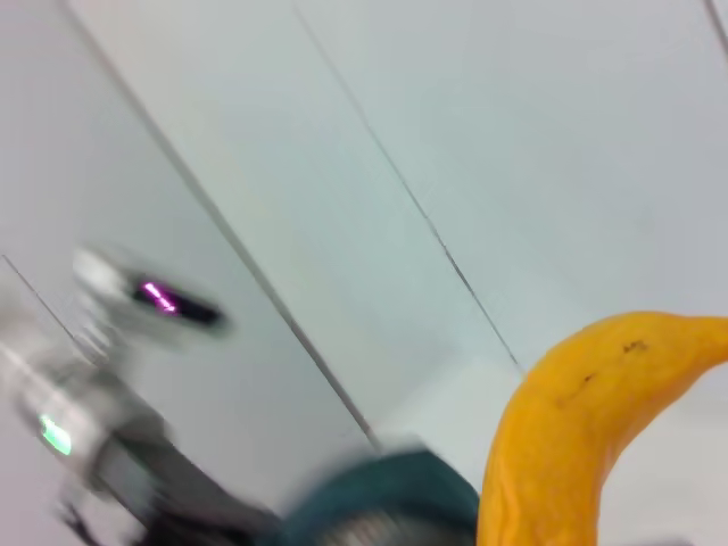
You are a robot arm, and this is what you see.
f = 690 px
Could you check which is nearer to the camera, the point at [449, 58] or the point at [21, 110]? the point at [449, 58]
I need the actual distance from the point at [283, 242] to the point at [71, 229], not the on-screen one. ~0.53 metres
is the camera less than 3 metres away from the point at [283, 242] yes
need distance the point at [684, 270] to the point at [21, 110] ~1.29 metres
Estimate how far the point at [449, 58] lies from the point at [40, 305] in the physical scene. ~1.16 metres
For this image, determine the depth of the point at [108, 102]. ~1.40 metres
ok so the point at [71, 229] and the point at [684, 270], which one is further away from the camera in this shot the point at [71, 229]
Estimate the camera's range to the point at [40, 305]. ~1.41 metres
